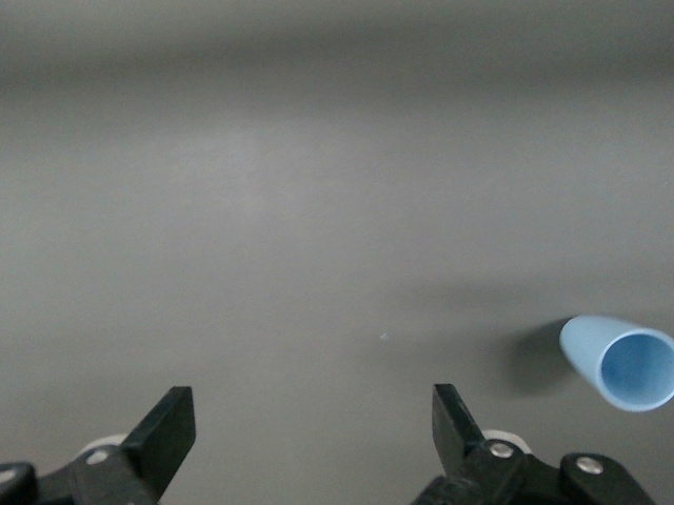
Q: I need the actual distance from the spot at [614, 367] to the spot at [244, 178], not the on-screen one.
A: It comes to 475mm.
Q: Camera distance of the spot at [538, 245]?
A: Depth: 474mm.
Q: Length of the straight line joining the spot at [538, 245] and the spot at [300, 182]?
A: Around 289mm.
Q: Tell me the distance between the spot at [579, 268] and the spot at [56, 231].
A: Straight line: 644mm.
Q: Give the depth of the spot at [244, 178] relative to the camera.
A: Roughly 491mm.
